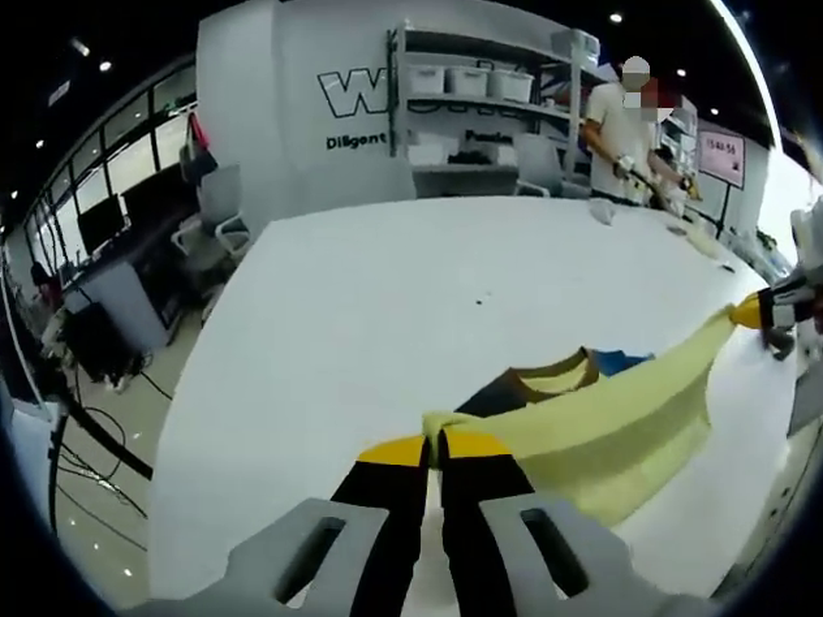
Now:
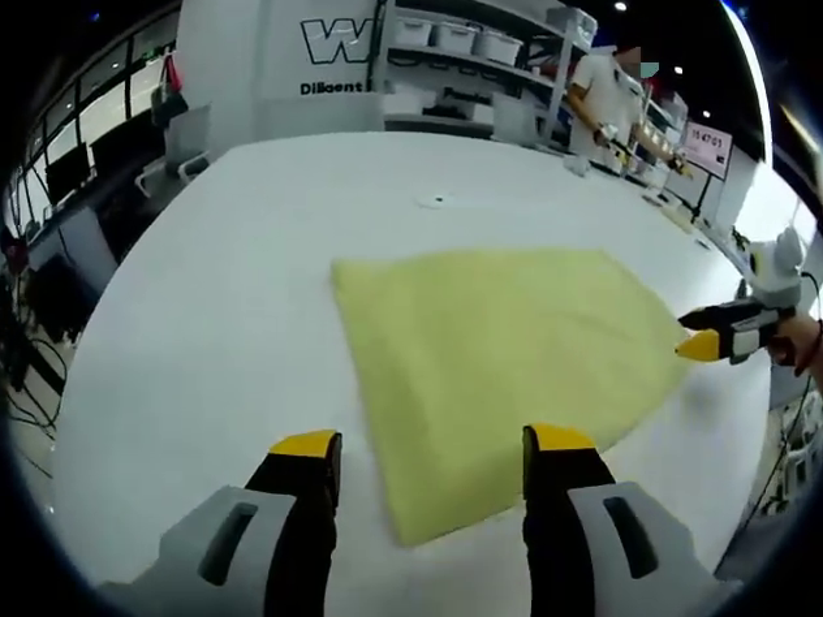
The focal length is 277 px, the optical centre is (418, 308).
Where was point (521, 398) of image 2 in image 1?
hidden
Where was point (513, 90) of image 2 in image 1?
[532, 125]
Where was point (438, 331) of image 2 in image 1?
hidden
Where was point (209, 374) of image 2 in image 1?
[307, 487]
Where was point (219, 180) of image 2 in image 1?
[266, 270]
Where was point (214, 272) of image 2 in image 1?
[289, 392]
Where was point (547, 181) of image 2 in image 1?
[576, 244]
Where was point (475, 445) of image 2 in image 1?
hidden
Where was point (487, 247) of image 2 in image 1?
[523, 356]
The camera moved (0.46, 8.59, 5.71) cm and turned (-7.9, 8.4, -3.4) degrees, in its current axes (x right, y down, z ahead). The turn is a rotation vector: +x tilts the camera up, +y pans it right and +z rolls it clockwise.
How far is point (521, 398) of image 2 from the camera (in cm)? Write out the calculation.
Match in image 1: hidden, so can't triangulate
Estimated depth ~ 16.7 cm
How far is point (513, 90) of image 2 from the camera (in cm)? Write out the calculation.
Match in image 1: (532, 125)
Lens distortion: too large to triangulate
Estimated depth ~ 210.0 cm
